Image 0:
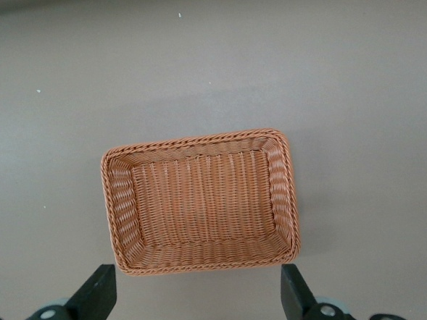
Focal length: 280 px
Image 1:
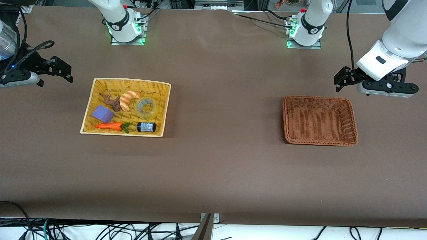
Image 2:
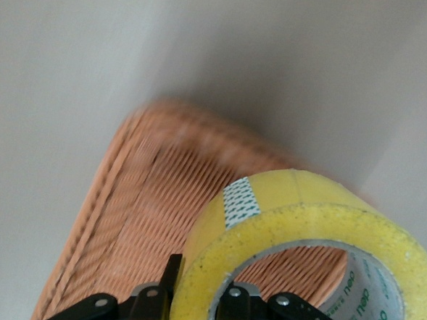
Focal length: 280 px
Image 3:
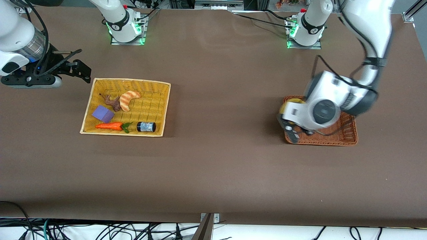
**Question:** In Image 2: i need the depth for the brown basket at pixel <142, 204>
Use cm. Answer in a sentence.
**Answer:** The brown basket at pixel <142, 204> sits 26.0 cm from the camera.

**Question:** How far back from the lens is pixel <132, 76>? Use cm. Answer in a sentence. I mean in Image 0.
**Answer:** The picture puts pixel <132, 76> at a depth of 55.5 cm.

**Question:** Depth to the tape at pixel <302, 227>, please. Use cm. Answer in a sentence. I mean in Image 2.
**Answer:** The tape at pixel <302, 227> has a depth from the camera of 10.8 cm.

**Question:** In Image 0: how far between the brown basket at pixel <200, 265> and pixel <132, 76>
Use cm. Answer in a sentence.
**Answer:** The direct distance between the brown basket at pixel <200, 265> and pixel <132, 76> works out to 38.2 cm.

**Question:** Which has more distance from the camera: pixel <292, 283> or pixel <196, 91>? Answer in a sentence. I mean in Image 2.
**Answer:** Depth comparison of pixel <196, 91> and pixel <292, 283>: the farther is pixel <292, 283>.

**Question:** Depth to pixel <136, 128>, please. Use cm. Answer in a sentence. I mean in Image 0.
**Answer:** Pixel <136, 128> lies at roughly 56.1 cm from the camera.

